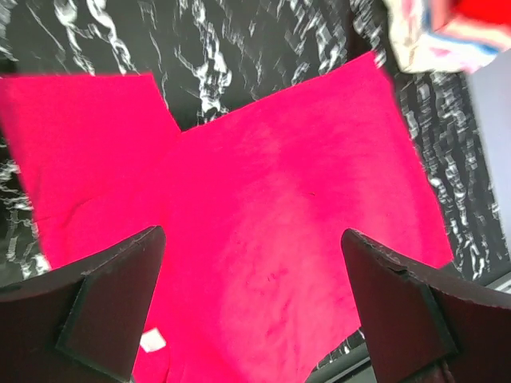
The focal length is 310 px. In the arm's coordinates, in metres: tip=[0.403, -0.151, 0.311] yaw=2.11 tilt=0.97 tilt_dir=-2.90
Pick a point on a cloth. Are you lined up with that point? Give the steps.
Cloth: pixel (254, 193)
Spot straight below the gripper: (169, 216)
Error right in the image: about 0.126 m
Error up in the image: about 0.034 m
Image right, in the arm's axes = (cos(yaw), sin(yaw)) = (cos(2.11), sin(2.11)) = (-0.513, 0.858)
Image up, in the arm's axes = (-sin(yaw), cos(yaw)) = (-0.858, -0.513)
Move = error right * image right + error up * image up = 0.126 * (-0.513, 0.858) + 0.034 * (-0.858, -0.513) = (-0.094, 0.091) m
Target = tip + move = (0.403, -0.151) + (-0.094, 0.091) = (0.309, -0.060) m
Length of the move = sqrt((-0.094)^2 + 0.091^2) = 0.131 m
Lined up (within 0.02 m)? 0.131 >= 0.02, so no
